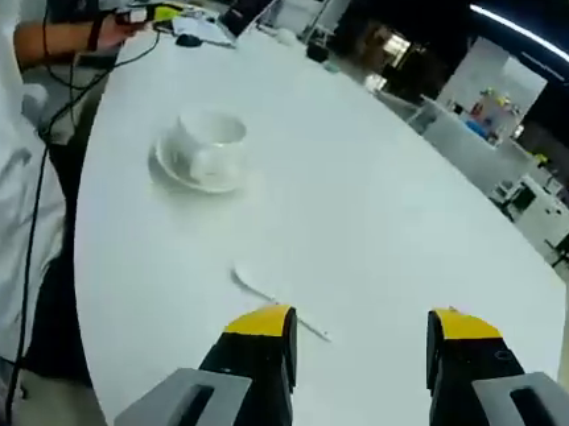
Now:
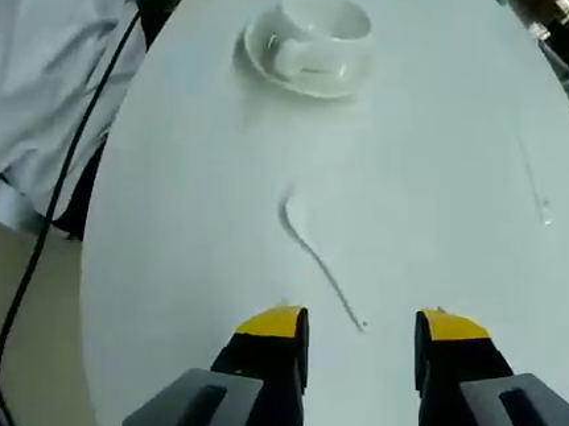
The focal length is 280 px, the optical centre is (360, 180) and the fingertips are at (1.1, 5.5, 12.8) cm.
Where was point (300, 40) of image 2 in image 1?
[201, 150]
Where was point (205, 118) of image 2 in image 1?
[147, 222]
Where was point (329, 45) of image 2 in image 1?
[219, 150]
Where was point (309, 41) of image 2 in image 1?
[207, 150]
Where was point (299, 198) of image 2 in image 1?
[241, 266]
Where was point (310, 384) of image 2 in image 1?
[298, 383]
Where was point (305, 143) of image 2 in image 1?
[227, 226]
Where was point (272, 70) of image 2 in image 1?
[187, 177]
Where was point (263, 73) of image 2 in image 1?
[179, 180]
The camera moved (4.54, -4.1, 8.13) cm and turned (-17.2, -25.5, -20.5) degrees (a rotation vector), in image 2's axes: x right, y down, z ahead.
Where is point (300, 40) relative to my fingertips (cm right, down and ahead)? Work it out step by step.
Same point in image 1: (201, 150)
Lens distortion: too large to triangulate
Depth by eye ≈ 22.2 cm
Right of the camera ≈ -5.4 cm
Down from the camera ≈ -12.5 cm
From the fingertips = (right, down, depth) - fingertips = (-5.4, -12.5, 22.2) - (1.1, 5.5, 12.8) = (-6.5, -18.0, 9.4) cm
Between the fingers? no
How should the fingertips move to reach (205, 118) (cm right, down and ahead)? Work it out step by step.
Same point in image 1: (147, 222)
Lens distortion: too large to triangulate
Depth by eye ≈ 22.3 cm
Right of the camera ≈ -14.2 cm
Down from the camera ≈ -5.7 cm
From the fingertips = (right, down, depth) - fingertips = (-14.2, -5.7, 22.3) - (1.1, 5.5, 12.8) = (-15.3, -11.2, 9.5) cm
Between the fingers? no
